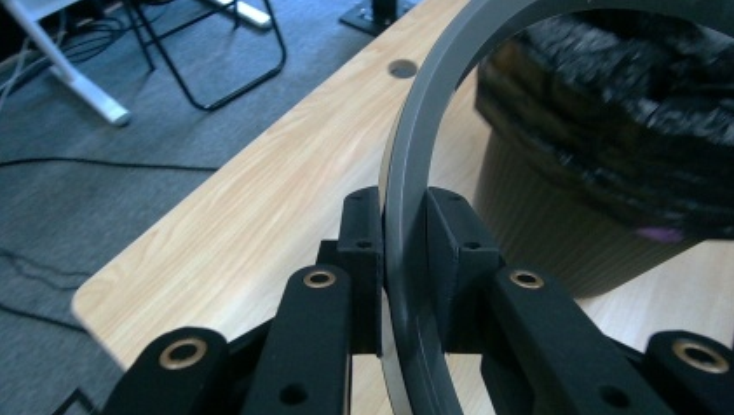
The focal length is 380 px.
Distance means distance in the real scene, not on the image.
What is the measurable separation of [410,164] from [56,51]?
1.876 m

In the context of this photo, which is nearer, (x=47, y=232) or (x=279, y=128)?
(x=279, y=128)

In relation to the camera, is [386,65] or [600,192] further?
[386,65]

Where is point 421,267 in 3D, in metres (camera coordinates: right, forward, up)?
(0.014, 0.096, -0.015)

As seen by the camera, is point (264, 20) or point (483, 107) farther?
point (264, 20)

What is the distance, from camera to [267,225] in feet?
1.535

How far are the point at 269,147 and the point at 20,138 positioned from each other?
146.7 centimetres

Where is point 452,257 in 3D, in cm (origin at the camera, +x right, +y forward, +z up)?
(1.7, 7.7, -1.0)

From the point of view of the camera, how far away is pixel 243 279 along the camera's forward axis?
0.430m

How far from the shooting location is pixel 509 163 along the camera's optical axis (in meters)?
0.299

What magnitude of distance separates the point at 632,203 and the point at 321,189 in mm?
351

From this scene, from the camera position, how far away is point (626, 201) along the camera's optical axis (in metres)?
0.219

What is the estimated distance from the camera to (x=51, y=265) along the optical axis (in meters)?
1.132

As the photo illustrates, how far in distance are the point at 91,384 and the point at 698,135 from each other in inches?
49.42

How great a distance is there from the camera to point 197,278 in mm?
433

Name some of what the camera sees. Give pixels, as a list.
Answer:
- grey ring [408, 173]

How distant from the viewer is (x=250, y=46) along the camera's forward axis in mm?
1654

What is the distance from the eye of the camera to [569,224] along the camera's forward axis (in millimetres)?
289
